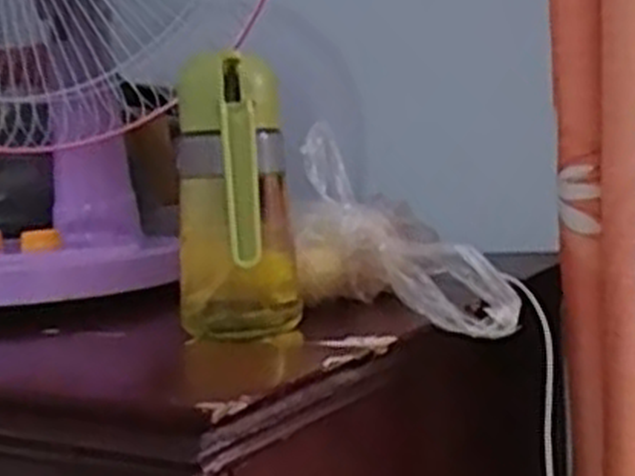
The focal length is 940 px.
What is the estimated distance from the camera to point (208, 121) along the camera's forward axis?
1.890 feet

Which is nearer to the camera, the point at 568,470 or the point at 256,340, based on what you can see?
the point at 256,340

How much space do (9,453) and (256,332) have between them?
0.16 meters

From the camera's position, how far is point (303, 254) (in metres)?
0.62

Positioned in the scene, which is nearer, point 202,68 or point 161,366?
point 202,68

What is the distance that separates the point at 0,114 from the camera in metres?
0.76

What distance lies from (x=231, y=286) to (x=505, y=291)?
176 mm

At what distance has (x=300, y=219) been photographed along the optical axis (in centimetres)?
62.4

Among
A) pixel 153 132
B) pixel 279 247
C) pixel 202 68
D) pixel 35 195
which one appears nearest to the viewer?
pixel 202 68

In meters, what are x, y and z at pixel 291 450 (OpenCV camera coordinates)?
(-0.016, 0.134, 0.596)

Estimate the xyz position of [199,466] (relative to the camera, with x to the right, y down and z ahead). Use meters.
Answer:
(-0.052, 0.102, 0.428)

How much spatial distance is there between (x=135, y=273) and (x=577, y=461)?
0.38 m

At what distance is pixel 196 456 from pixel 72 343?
0.31 meters

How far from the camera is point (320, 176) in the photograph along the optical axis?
0.68 metres

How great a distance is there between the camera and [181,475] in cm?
43.6

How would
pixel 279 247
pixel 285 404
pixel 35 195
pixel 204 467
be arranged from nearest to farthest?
pixel 204 467 < pixel 285 404 < pixel 279 247 < pixel 35 195

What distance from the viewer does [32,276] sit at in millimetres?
699

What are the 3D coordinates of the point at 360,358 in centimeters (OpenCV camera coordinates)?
(2.4, 6.8, 53.1)

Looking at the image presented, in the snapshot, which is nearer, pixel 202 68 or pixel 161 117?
pixel 202 68

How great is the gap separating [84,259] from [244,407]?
0.34m

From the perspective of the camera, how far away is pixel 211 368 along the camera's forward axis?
0.58 metres

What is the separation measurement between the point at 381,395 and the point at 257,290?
120mm

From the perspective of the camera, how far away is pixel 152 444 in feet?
1.45
